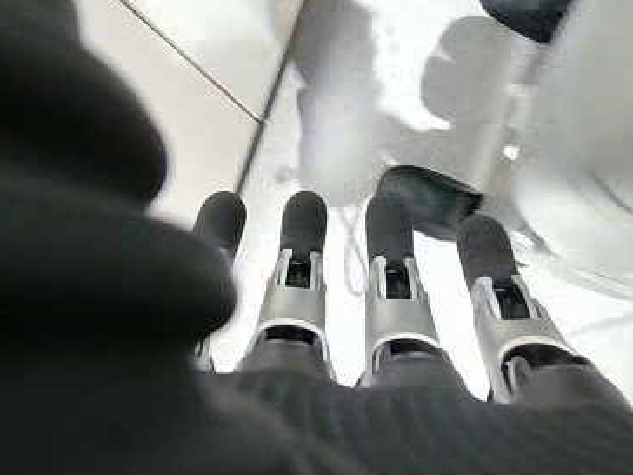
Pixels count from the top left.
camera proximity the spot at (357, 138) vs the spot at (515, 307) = The spot at (515, 307).
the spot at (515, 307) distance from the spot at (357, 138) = 50.7 cm.
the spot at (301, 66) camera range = 60.0 cm.
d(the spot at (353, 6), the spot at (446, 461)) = 61.7 cm.
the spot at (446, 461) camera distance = 6.2 cm.
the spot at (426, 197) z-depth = 52.5 cm.
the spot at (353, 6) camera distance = 60.5 cm.
